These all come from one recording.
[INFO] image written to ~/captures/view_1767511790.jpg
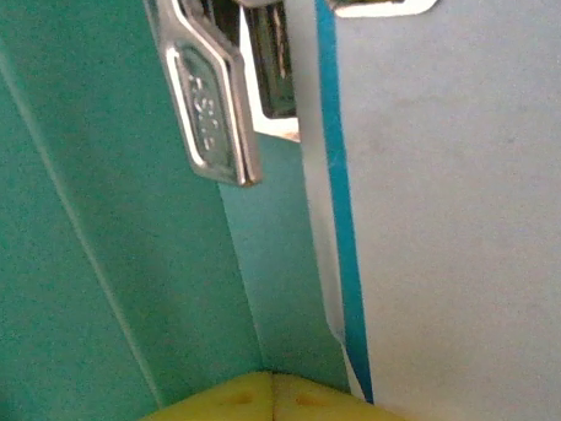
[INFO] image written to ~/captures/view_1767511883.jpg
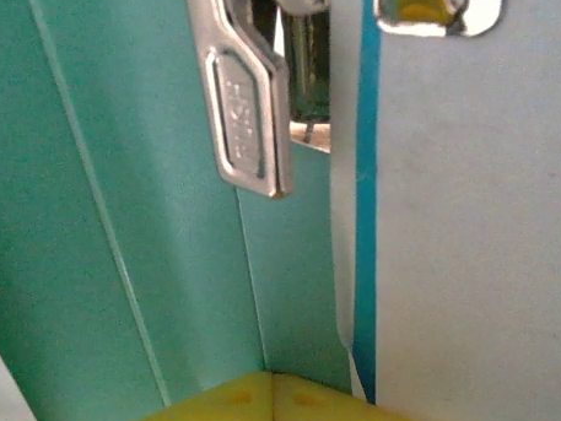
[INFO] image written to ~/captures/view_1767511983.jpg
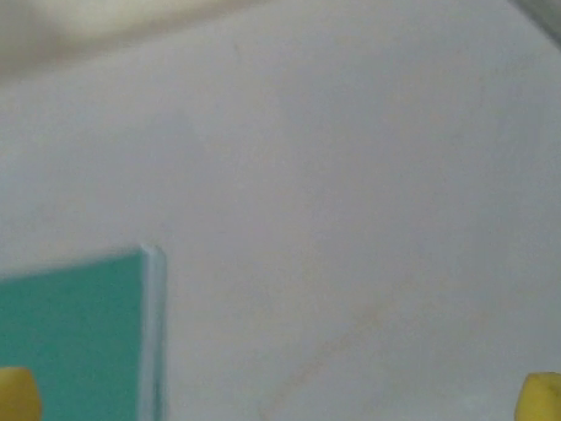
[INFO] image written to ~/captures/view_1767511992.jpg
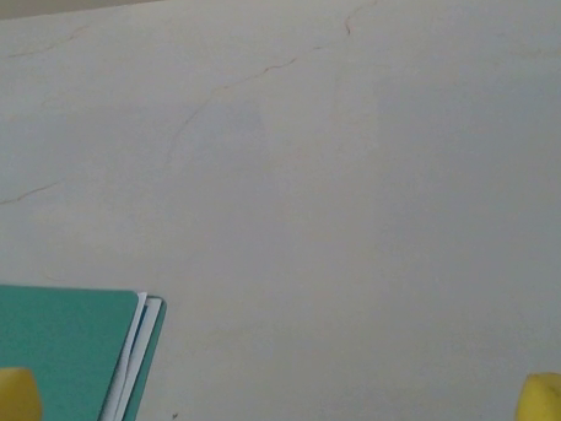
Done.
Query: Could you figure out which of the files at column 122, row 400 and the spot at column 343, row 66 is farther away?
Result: The spot at column 343, row 66
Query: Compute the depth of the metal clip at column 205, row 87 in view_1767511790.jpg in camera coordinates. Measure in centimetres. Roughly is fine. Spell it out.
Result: Five centimetres
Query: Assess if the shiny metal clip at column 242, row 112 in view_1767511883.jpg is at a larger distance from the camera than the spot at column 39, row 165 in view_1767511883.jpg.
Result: No
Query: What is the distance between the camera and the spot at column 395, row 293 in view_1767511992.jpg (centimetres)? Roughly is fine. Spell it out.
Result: Nineteen centimetres
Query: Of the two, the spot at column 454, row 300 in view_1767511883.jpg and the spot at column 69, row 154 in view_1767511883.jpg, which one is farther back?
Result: The spot at column 69, row 154 in view_1767511883.jpg
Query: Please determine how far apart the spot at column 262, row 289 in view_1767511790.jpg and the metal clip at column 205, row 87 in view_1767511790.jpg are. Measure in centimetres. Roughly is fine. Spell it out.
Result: Four centimetres
